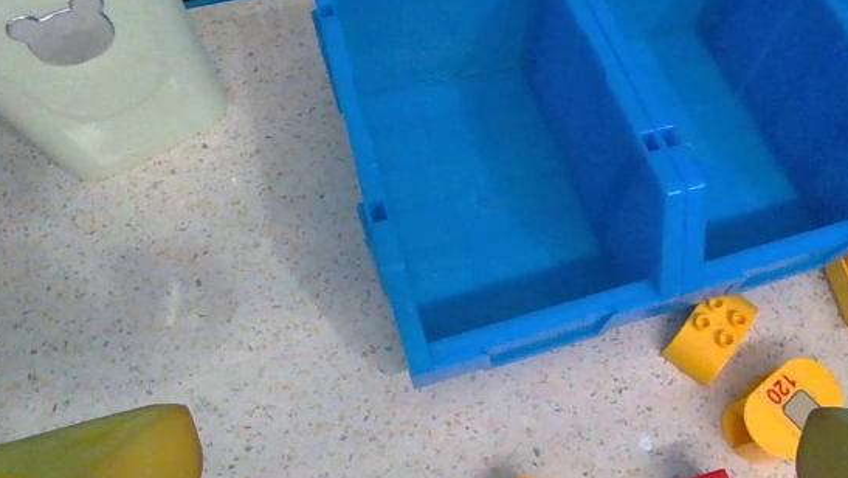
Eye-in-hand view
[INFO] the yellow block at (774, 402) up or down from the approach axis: down
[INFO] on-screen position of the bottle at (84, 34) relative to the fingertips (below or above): above
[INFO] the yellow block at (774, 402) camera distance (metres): 0.330
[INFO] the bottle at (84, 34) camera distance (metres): 0.324
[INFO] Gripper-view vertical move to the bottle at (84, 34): up
